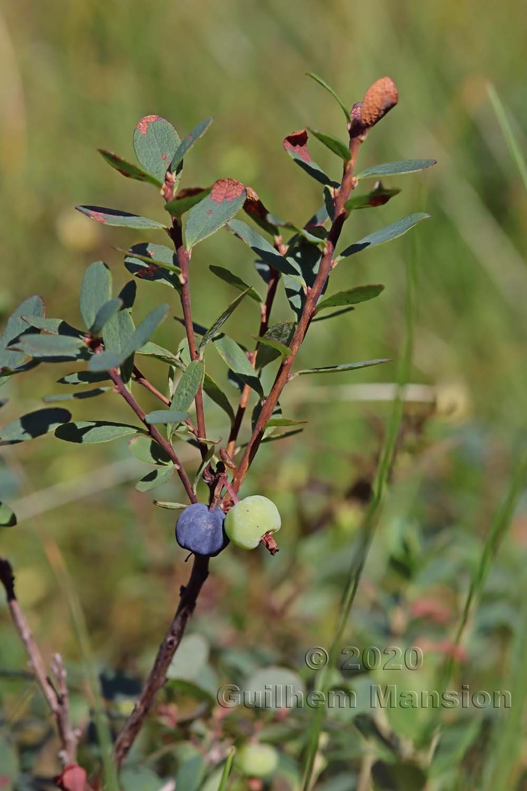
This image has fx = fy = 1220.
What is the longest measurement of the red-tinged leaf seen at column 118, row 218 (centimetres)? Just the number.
1.4
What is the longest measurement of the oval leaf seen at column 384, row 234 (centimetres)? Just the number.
1.6
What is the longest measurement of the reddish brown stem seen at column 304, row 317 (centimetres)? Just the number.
5.8
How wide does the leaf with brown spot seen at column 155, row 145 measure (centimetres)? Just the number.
0.7
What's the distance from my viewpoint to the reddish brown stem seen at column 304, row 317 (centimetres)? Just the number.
19.1
